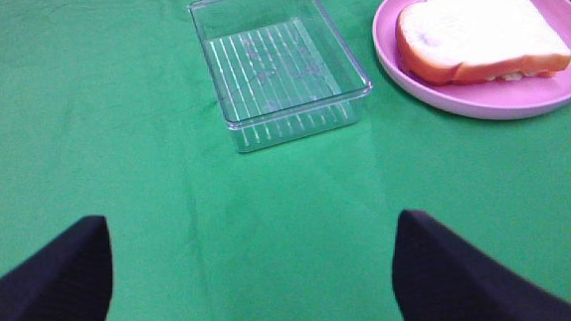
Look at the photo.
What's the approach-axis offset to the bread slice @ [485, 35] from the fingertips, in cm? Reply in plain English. The approach-axis offset between the TCP and the bread slice @ [485, 35] is 36.2 cm.
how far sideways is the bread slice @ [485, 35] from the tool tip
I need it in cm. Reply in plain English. Laterally, the bread slice @ [485, 35] lies away from the gripper tips by 22.8 cm right.
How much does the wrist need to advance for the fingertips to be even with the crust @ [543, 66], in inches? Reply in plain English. Along the tool axis, the crust @ [543, 66] sits beyond the tool tip by 13.1 in.
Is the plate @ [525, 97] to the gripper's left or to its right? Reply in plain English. The lateral correction needed for the plate @ [525, 97] is to the right.
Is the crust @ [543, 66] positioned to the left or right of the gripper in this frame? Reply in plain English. Aligning the TCP with the crust @ [543, 66] requires a shift to the right.
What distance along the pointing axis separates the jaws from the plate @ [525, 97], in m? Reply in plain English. In the pointing direction, the distance still to close between the jaws and the plate @ [525, 97] is 0.334 m.
